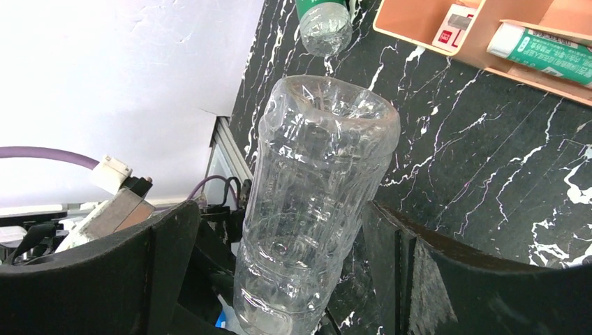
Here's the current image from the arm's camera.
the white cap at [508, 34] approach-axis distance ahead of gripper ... 10.0 centimetres
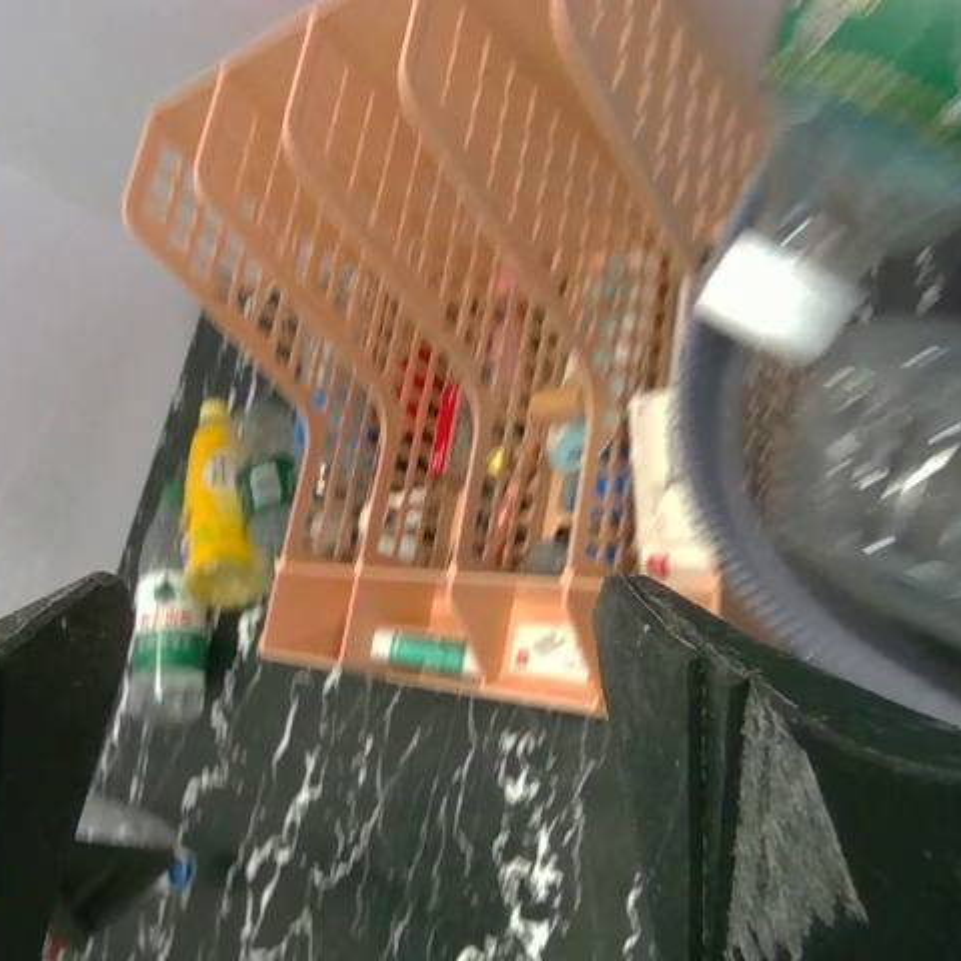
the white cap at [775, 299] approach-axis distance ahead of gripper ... 6.9 centimetres
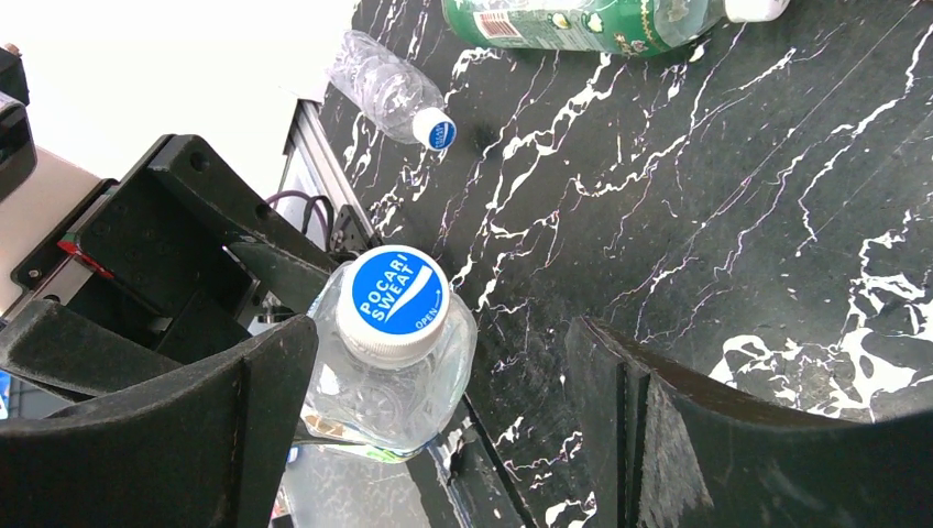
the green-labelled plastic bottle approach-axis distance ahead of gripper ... 15.8 centimetres
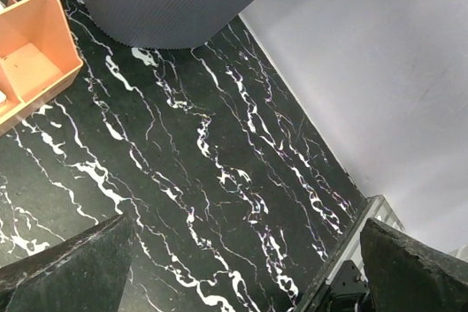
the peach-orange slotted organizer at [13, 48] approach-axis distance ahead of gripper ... 28.0 centimetres
